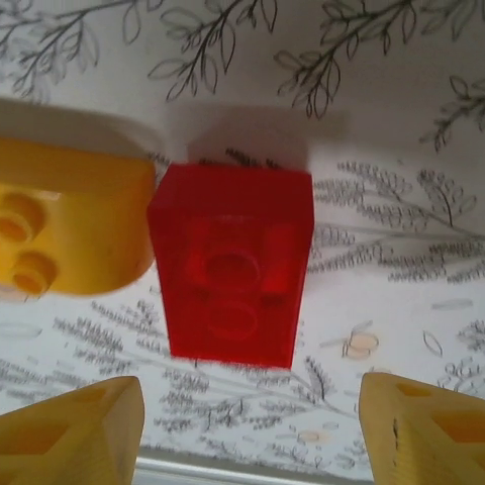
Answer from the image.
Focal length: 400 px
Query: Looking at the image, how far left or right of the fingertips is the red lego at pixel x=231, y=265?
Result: left: 0.4 cm
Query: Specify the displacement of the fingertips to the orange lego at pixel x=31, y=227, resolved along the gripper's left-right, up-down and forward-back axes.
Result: left: 4.6 cm, then up: 4.0 cm, then forward: 0.7 cm
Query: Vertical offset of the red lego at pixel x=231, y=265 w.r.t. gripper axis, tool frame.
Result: up: 3.2 cm
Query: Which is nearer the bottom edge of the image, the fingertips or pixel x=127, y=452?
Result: pixel x=127, y=452
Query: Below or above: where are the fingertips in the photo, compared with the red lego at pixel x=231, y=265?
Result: below
